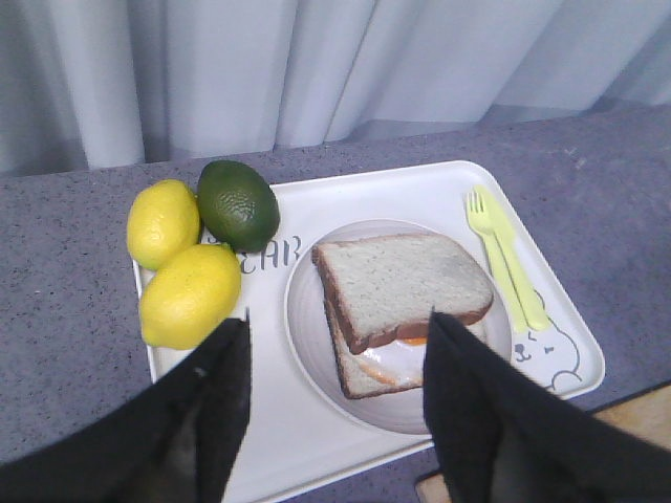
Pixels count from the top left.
**Question:** Depth estimate for the point at (x=43, y=48), please.
A) 395 millimetres
B) 251 millimetres
**Answer:** A

**Question:** From the camera's point of view, which is nearer: the point at (x=272, y=20) or the point at (x=392, y=110)?
A) the point at (x=392, y=110)
B) the point at (x=272, y=20)
**Answer:** B

**Question:** camera distance: the point at (x=211, y=236) less than the point at (x=219, y=421)?
A) No
B) Yes
**Answer:** A

